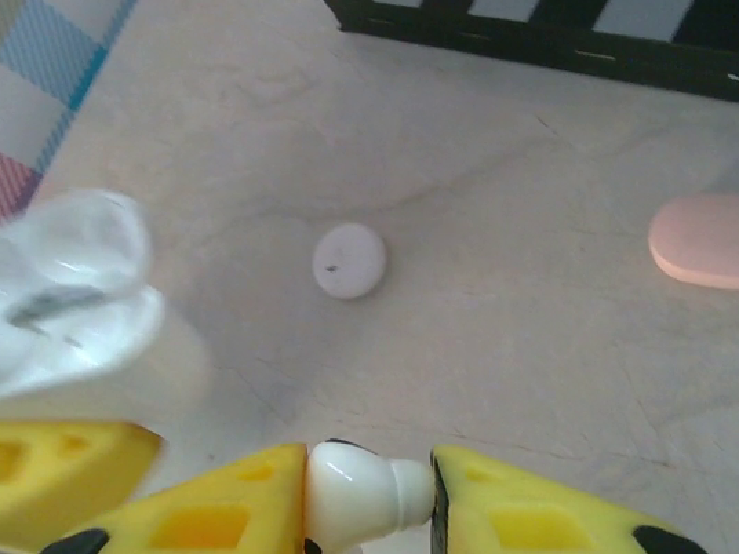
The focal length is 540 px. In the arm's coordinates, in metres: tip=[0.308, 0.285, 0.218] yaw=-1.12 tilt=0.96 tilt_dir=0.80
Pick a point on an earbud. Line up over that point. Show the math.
Earbud: pixel (357, 487)
Where the gripper would land: (370, 473)
Error right in the image ≈ 0.005 m, after correcting for the viewing angle (in raw pixels, the point is left of the landing spot)
Error up in the image ≈ -0.002 m
Image right, in the arm's axes = (cos(yaw), sin(yaw)) = (cos(-1.12), sin(-1.12)) = (0.436, -0.900)
Image up, in the arm's axes = (-sin(yaw), cos(yaw)) = (0.900, 0.436)
Move = error right × image right + error up × image up = 0.005 × (0.436, -0.900) + (-0.002) × (0.900, 0.436) = (0.000, -0.005) m
Goal = tip + move = (0.308, 0.285) + (0.000, -0.005) = (0.308, 0.280) m
Distance to move = √(0.000² + (-0.005)²) = 0.005 m
Lined up before moving (within 0.02 m)? 0.005 < 0.02, so yes
